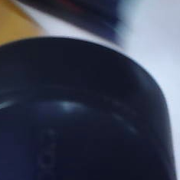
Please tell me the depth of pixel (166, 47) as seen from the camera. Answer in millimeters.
318 mm
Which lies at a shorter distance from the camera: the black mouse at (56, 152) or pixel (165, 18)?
the black mouse at (56, 152)
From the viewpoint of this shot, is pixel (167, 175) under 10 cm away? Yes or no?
yes
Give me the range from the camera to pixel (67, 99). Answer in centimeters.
7.3 cm
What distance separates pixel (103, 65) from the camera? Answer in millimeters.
86 mm
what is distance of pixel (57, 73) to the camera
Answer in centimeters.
7.8 cm
